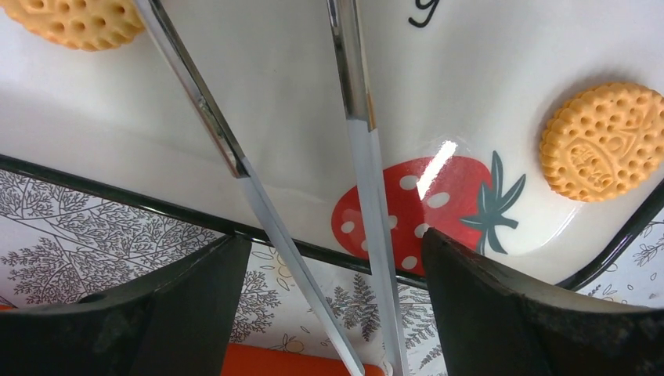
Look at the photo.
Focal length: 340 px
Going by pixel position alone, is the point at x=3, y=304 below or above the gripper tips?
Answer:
The point at x=3, y=304 appears below the gripper tips in the image.
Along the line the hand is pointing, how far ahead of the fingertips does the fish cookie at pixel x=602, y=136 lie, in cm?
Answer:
Depth-wise, along the approach, the fish cookie at pixel x=602, y=136 lies in front of the fingers by 1.6 centimetres.
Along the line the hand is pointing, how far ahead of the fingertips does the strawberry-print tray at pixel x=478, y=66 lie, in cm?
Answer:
Depth-wise, along the approach, the strawberry-print tray at pixel x=478, y=66 lies in front of the fingers by 3.3 centimetres.
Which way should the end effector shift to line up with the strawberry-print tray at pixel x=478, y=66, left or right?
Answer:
Relative to the end effector, the strawberry-print tray at pixel x=478, y=66 falls on the right.
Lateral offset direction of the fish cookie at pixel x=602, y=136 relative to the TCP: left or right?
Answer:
Relative to the end effector, the fish cookie at pixel x=602, y=136 falls on the right.
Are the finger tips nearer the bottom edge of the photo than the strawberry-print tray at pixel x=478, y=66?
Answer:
Yes.
